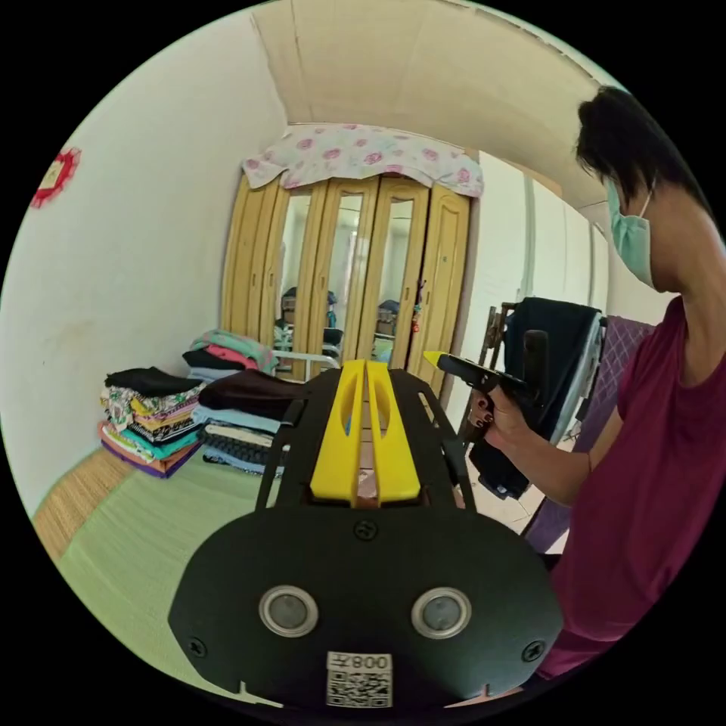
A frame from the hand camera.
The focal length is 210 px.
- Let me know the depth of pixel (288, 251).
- Estimated at 143 cm.
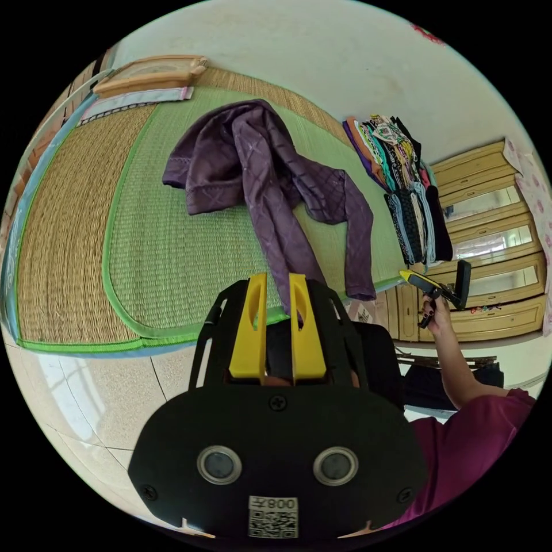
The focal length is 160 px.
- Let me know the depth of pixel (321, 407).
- Estimated at 4 cm.
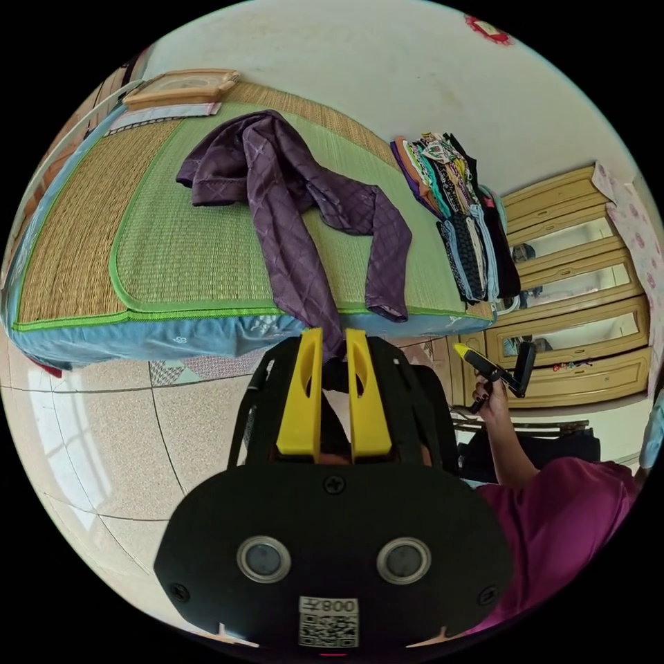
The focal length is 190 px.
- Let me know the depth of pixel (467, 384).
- Estimated at 167 cm.
